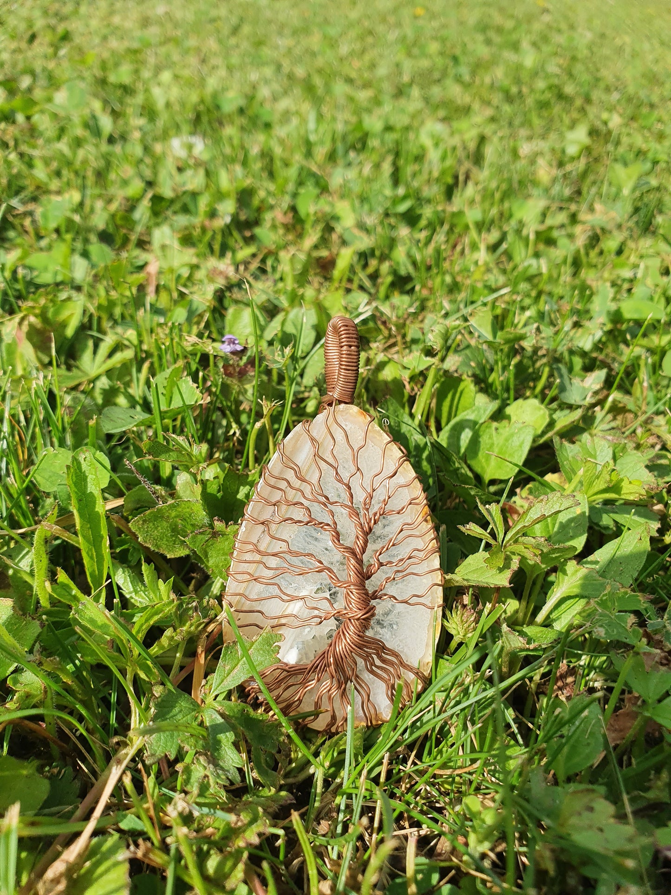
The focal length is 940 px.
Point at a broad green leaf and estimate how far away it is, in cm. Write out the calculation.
Position in the image: (88, 515)
Edges: (80, 449), (99, 587)
Span in the image = √((99 - 80)² + (587 - 449)²) = 139 px
True span ≈ 2.7 cm
Distance from the camera = focal length × true span / span in the image = 940 × 2.7 / 139 = 18.3 cm
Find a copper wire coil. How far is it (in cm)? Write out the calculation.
Position in the image: (341, 359)
Edges: (341, 316), (341, 403)
Span in the image = 403 - 316 = 87 px
True span ≈ 1.6 cm
Distance from the camera = focal length × true span / span in the image = 940 × 1.6 / 87 = 17.3 cm
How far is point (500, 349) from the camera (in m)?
0.236
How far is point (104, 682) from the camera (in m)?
0.174
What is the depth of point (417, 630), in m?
0.170
